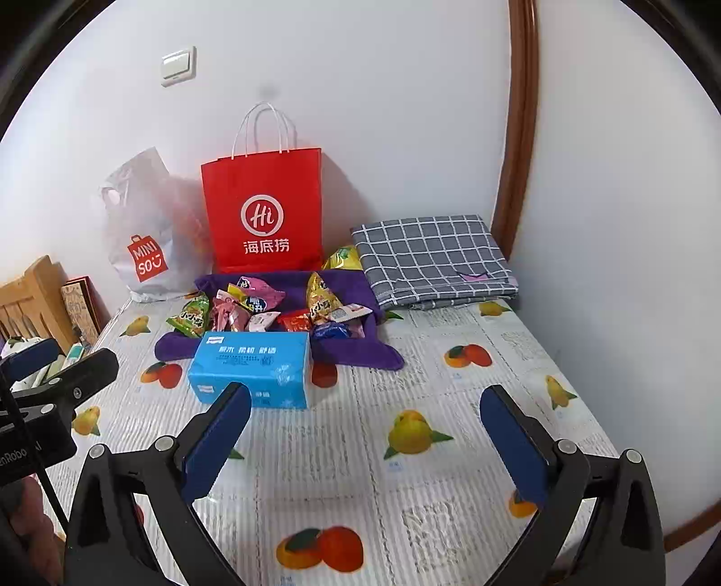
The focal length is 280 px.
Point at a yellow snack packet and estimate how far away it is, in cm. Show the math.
Location: (321, 299)
Endpoints: (307, 306), (329, 289)
Size in the image = √((329 - 307)² + (306 - 289)²) = 28 px
Real size ≈ 4.8 cm
Distance from the camera = focal length · real size / size in the image = 280 · 4.8 / 28 = 48.0 cm
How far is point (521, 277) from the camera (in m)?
0.654
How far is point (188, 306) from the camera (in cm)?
39.6
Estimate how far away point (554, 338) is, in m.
0.546
